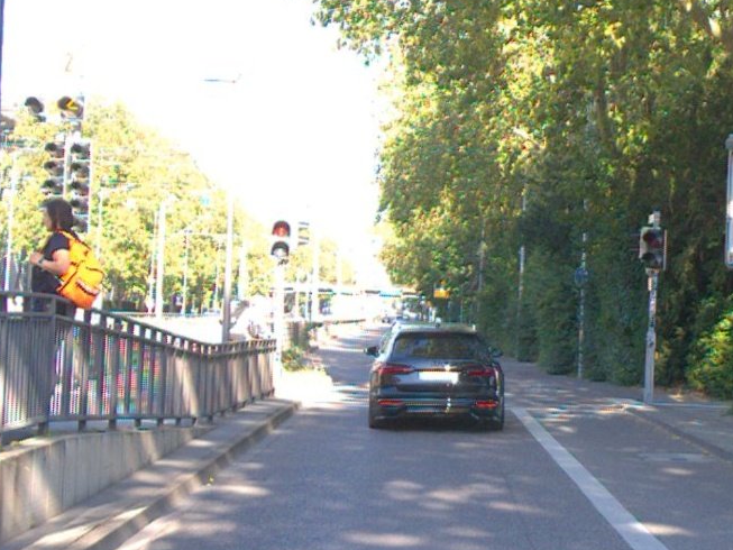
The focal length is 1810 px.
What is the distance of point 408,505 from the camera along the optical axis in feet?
51.4

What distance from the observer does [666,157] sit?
126 feet

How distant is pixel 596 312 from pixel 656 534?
38023mm

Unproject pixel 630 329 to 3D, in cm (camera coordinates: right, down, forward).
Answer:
(619, 121, 4225)

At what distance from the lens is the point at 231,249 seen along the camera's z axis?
26.4m

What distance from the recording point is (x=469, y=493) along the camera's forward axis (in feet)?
55.3

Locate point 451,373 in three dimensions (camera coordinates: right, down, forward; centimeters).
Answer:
(112, 124, 2390)

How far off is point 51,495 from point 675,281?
30725 millimetres

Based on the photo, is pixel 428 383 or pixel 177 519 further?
pixel 428 383

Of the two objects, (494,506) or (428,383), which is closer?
(494,506)

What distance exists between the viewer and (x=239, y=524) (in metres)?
14.0

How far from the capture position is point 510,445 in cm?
2330

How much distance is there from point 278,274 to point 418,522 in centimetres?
2082

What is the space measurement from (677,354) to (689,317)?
213 centimetres

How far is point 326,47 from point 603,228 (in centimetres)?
1612

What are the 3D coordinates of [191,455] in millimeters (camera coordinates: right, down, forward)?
(-1834, 1810, 19203)

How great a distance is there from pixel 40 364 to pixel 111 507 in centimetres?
185

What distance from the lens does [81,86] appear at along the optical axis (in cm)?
3030

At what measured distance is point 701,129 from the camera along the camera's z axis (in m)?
41.4

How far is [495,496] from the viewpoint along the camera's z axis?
16.6 meters
